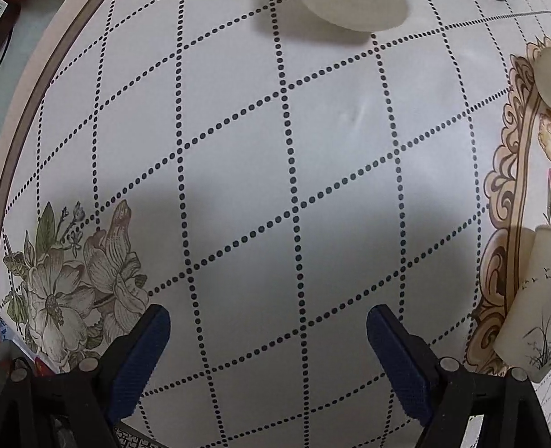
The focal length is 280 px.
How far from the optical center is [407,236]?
0.786 feet

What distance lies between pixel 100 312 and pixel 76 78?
27.1 centimetres

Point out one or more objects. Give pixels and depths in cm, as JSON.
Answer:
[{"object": "round table", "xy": [265, 158], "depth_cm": 23.5}]

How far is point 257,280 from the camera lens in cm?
24.1

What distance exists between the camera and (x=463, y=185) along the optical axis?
236 mm

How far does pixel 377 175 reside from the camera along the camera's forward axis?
0.773 ft

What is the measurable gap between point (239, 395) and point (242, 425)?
0.159ft

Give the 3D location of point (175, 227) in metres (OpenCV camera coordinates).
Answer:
(-0.090, 0.003, 0.238)

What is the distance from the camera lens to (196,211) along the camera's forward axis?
23.7 centimetres

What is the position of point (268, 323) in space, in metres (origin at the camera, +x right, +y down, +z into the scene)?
(-0.006, 0.091, 0.244)

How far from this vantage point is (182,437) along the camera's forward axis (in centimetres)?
25.4

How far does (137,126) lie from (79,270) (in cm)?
16.4

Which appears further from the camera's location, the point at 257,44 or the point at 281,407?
the point at 281,407

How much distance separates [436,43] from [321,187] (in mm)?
225

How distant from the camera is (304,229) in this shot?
9.39 inches

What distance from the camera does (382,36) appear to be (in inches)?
8.84
